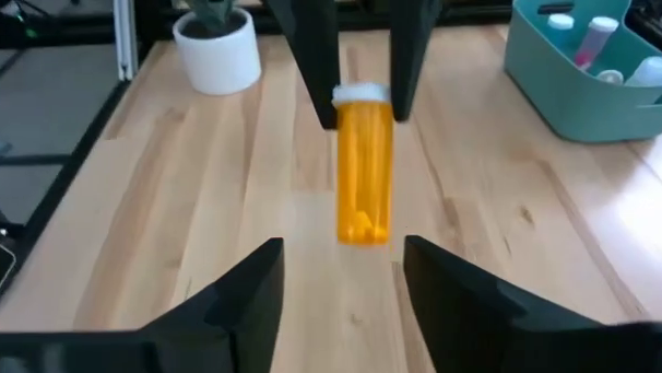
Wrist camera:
> How far must the fingertips go to be at the small orange medicine bottle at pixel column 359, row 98?
5.9 cm
